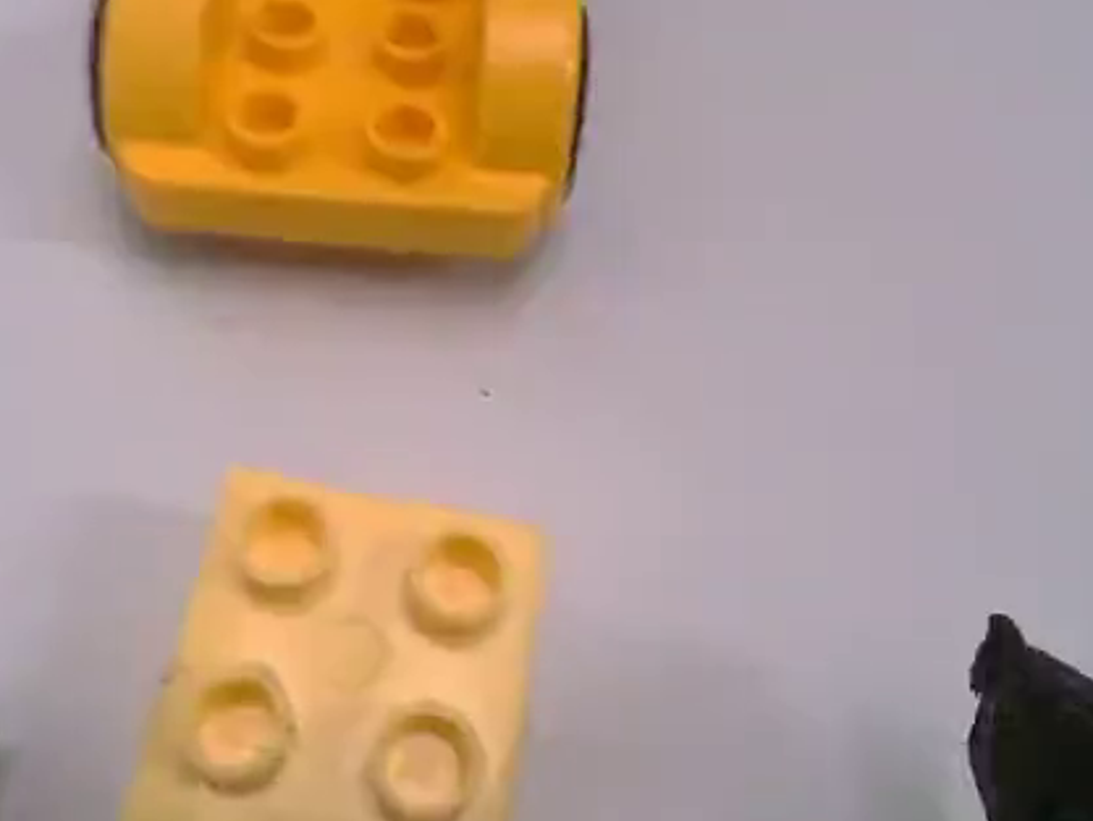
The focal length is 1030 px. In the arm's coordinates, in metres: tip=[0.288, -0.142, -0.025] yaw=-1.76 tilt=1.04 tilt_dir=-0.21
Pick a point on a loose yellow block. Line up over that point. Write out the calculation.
Loose yellow block: at (342, 704)
Going straight down, the gripper lands at: (478, 707)
Offset right in the image ≈ -0.012 m
Offset up in the image ≈ -0.001 m
Image right, in the arm's axes = (cos(yaw), sin(yaw)) = (cos(-1.76), sin(-1.76)) = (-0.188, -0.982)
Image up, in the arm's axes = (-sin(yaw), cos(yaw)) = (0.982, -0.188)
Move = offset right × image right + offset up × image up = -0.012 × (-0.188, -0.982) + (-0.001) × (0.982, -0.188) = (0.001, 0.012) m
Target = tip + move = (0.288, -0.142) + (0.001, 0.012) = (0.289, -0.130) m
Length of the move = √(0.001² + 0.012²) = 0.012 m
Lined up before moving (within 0.02 m)? 0.012 < 0.02, so yes
